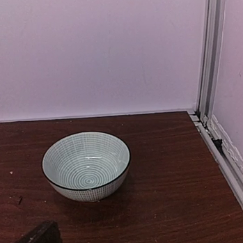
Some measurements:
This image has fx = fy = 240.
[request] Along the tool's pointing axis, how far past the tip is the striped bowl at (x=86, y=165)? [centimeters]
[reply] About 19.2 cm.
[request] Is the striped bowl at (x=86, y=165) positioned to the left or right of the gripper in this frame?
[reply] Left.
